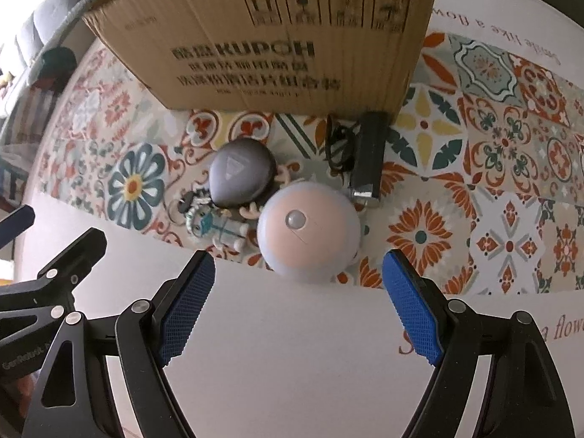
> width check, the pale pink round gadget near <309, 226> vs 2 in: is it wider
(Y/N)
Y.
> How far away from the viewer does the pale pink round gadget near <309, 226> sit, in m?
0.163 m.
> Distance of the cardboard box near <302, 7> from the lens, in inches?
4.3 in.
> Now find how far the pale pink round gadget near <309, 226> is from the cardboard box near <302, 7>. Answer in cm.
12.8 cm.
